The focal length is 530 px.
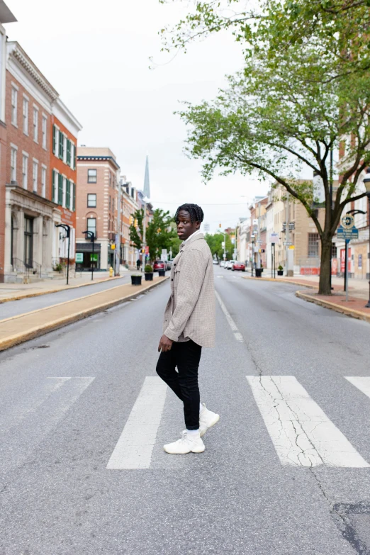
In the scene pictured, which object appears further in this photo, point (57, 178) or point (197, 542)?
point (57, 178)

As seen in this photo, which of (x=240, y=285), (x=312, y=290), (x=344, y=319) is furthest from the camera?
(x=240, y=285)

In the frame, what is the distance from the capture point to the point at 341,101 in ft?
56.9

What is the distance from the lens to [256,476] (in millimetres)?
3625

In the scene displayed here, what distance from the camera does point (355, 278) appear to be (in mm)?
44094

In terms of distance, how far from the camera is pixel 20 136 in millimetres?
32156

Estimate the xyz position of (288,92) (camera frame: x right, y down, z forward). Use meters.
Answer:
(3.88, -6.91, 19.92)

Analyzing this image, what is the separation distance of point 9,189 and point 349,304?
2012 centimetres

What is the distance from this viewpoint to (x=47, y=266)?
3734 centimetres

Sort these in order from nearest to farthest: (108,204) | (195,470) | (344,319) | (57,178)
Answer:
(195,470) < (344,319) < (57,178) < (108,204)

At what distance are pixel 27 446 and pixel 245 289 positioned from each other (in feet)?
80.2

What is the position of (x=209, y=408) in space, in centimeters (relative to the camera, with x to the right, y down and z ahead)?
(24, 130, 530)

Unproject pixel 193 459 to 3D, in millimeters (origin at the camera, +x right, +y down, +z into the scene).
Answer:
(61, 1357, 3973)

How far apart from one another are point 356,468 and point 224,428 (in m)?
1.27

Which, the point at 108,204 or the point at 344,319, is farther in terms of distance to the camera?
the point at 108,204

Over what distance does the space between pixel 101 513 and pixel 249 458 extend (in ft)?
4.25

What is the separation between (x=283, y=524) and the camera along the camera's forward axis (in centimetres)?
294

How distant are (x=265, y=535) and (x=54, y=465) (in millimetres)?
1691

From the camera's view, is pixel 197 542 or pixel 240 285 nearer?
pixel 197 542

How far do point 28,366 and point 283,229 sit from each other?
58.2 metres

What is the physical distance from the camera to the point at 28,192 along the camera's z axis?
31.8m

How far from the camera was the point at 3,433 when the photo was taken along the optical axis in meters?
4.56

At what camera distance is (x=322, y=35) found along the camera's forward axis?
1155 cm
